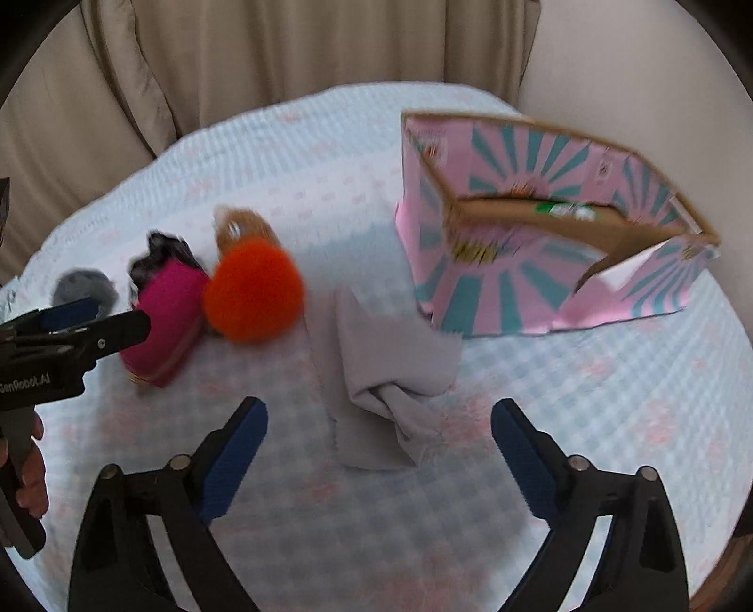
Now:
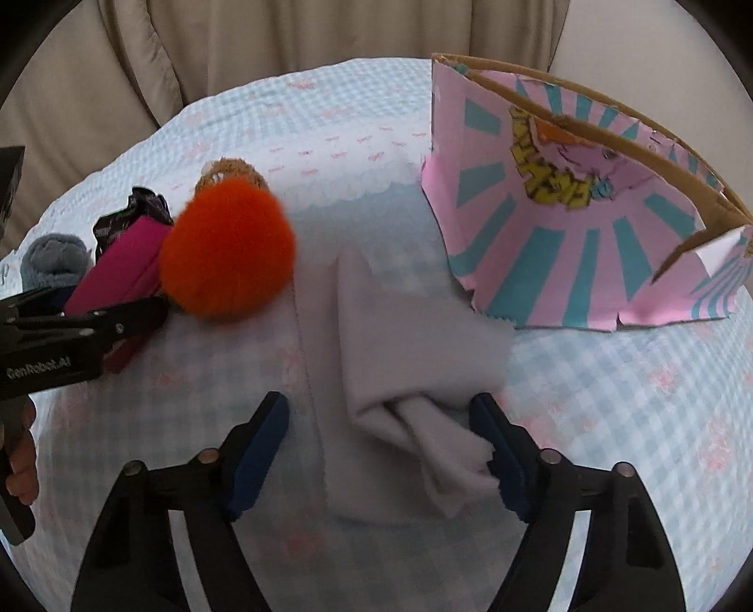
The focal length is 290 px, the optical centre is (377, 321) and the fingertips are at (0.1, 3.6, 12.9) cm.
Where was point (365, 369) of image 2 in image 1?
[357, 368]
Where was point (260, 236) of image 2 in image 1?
[279, 283]
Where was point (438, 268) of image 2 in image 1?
[408, 297]
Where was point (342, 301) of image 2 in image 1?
[340, 326]
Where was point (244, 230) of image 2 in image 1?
[267, 279]
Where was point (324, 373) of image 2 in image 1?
[331, 373]
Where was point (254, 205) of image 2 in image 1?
[273, 260]
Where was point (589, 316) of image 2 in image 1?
[523, 325]
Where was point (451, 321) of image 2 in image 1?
[415, 335]
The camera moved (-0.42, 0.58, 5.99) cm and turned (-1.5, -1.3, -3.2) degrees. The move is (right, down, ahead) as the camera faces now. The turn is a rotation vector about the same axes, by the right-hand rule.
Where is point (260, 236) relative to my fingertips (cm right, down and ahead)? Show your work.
Match in image 1: (279, 283)
Lens distortion: too large to triangulate
Depth by eye ≈ 12.1 cm
Right of the camera ≈ -5.3 cm
Down from the camera ≈ -3.9 cm
From the fingertips = (right, down, depth) − fingertips = (-5.3, -3.9, 12.1) − (0.1, 3.6, 12.9) = (-5.4, -7.5, -0.8) cm
Would the fingertips close on that exact spot? no
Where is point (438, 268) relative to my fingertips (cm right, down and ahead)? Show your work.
Match in image 1: (408, 297)
Lens distortion: small
Corrected for the turn = (408, 297) rotated by (1.5, 1.3, 3.2) degrees = (416, 291)
Parallax in y = 291 − 268 = 23 px
Pixels from centre = 291 − 321 = -30 px
Depth = (focal length × move down − pixels from centre × move ahead) ÷ parallax = (290 × 0.58 − (-30) × 5.99) ÷ 23 = (168.2 − (-179.7)) ÷ 23 = 347.9 ÷ 23 = 15.1 cm
Right of the camera ≈ 3.3 cm
Down from the camera ≈ -2.9 cm
From the fingertips = (right, down, depth) − fingertips = (3.3, -2.9, 15.1) − (0.1, 3.6, 12.9) = (3.2, -6.5, 2.2) cm
Would the fingertips close on that exact spot? no
